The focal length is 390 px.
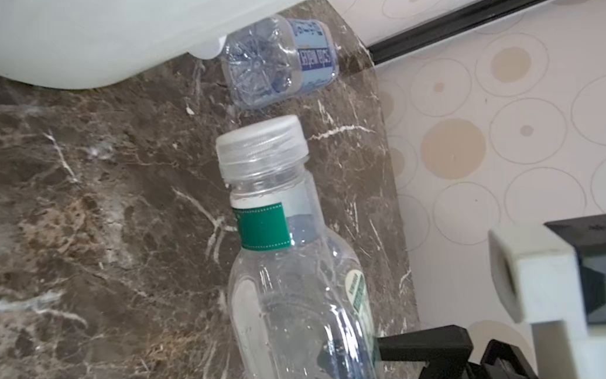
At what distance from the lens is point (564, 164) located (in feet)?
2.313

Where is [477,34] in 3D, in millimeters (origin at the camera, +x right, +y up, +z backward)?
(304, 262, -772)

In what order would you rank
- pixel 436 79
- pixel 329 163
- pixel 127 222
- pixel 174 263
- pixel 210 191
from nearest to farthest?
1. pixel 127 222
2. pixel 174 263
3. pixel 210 191
4. pixel 329 163
5. pixel 436 79

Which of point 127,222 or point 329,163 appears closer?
point 127,222

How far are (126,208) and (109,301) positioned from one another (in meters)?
0.045

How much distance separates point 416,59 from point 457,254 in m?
0.353

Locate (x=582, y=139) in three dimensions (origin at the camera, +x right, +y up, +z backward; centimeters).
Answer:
(42.3, 7.3, -69.8)

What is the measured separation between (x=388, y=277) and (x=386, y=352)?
1.246 ft

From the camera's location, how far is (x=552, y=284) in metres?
0.163

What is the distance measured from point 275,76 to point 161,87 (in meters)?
0.085

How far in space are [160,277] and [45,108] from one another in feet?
0.330

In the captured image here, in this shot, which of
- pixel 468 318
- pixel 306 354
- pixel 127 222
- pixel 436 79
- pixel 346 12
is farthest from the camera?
pixel 436 79

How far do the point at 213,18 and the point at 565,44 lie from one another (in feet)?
2.455

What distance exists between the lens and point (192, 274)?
23.3cm

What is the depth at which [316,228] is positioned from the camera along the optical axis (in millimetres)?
175

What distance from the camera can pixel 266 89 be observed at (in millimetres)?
289

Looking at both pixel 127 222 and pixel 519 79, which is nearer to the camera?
pixel 127 222

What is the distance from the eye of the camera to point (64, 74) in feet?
0.504

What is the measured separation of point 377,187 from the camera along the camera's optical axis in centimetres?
63.1

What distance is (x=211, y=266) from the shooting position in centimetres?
24.9

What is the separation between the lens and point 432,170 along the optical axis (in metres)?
0.786

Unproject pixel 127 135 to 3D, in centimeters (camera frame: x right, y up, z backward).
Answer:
(-9.8, 2.8, -20.4)
